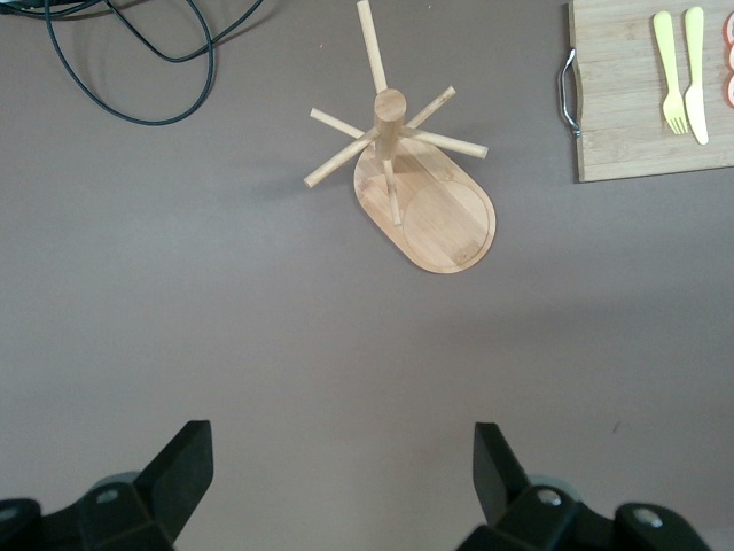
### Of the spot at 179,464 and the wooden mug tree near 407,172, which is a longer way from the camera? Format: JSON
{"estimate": "wooden mug tree near 407,172"}

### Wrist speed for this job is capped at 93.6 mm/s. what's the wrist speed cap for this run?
93.6 mm/s

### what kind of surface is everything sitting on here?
plain grey surface

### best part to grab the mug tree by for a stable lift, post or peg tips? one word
post

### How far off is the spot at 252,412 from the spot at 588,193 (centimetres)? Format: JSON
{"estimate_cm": 57.7}

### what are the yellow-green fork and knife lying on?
a wooden board

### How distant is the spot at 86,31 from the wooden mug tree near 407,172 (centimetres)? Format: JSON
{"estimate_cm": 48.4}

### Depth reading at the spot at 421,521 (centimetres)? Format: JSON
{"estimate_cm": 66.9}

